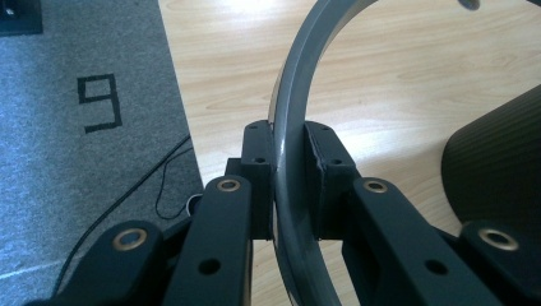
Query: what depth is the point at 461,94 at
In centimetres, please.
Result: 43.5cm.
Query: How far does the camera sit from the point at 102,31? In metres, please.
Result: 1.035m.
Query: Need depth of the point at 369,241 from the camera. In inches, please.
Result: 2.6in.
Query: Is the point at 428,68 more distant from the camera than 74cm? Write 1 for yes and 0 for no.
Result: 0
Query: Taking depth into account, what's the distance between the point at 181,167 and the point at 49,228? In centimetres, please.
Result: 41.4cm.
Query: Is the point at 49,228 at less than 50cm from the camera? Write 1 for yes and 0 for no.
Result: 0
